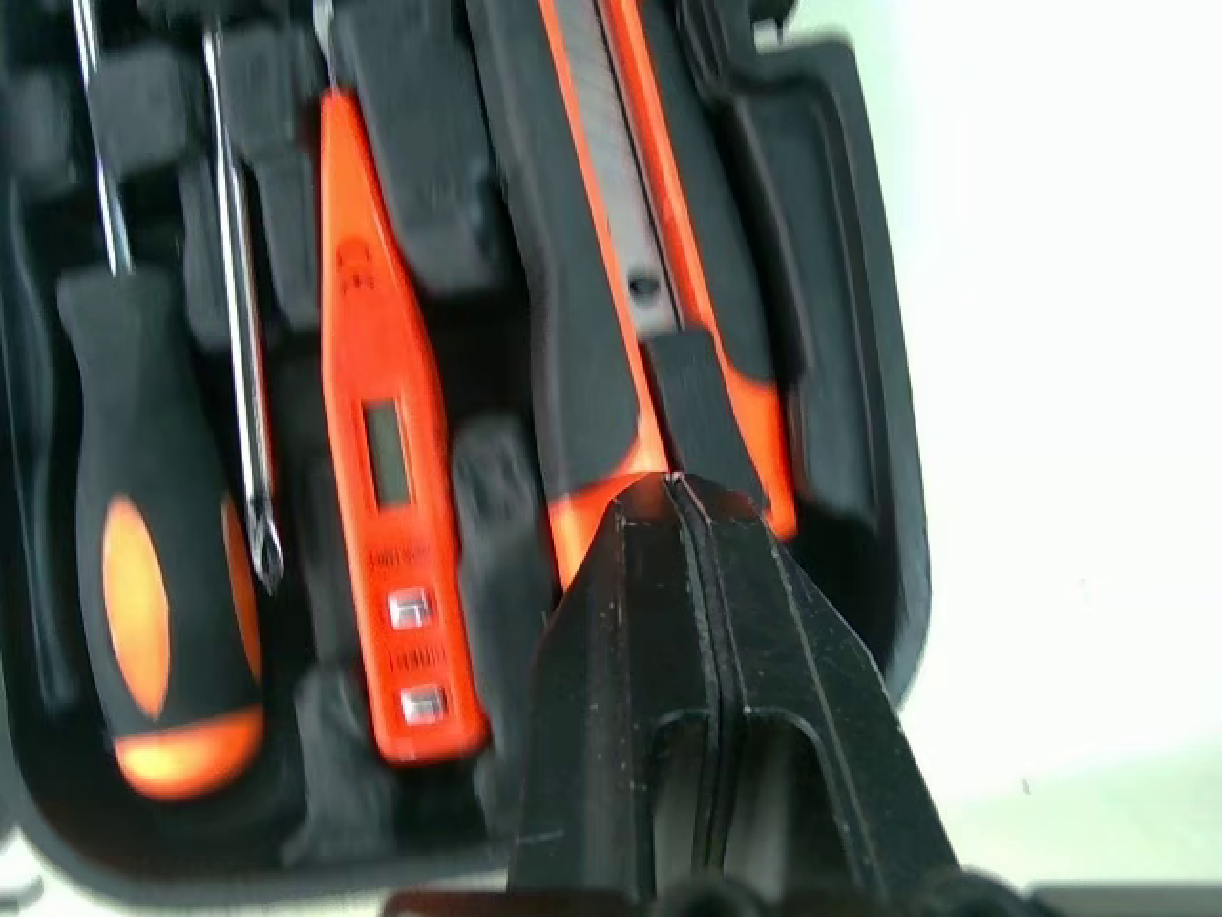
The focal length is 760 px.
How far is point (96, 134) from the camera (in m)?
0.12
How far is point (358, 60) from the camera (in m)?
0.11
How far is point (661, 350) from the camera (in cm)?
11.1
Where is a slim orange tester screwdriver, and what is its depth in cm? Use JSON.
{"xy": [380, 480], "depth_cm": 10.9}
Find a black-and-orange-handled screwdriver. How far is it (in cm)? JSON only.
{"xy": [147, 575], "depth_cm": 10.5}
